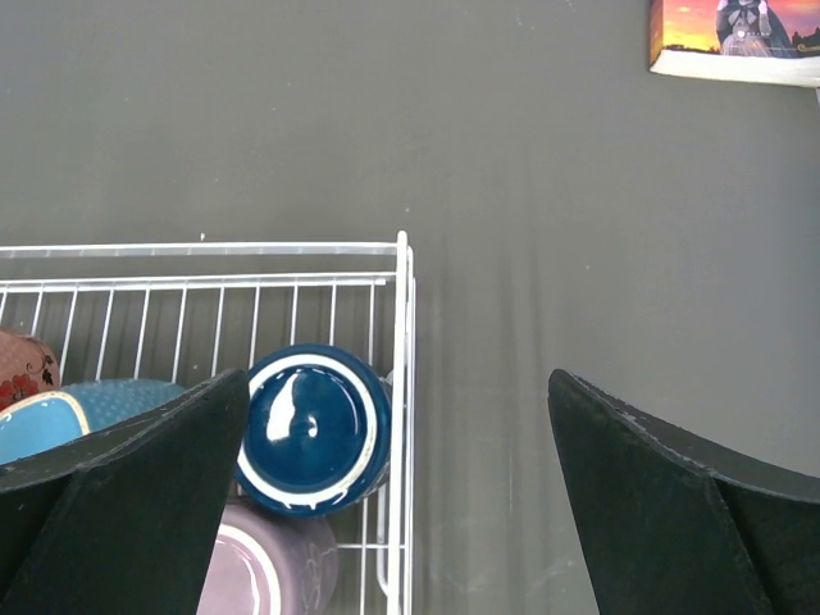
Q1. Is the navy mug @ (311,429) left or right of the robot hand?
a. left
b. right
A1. a

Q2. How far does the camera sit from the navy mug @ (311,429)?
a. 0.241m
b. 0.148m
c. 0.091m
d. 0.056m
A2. a

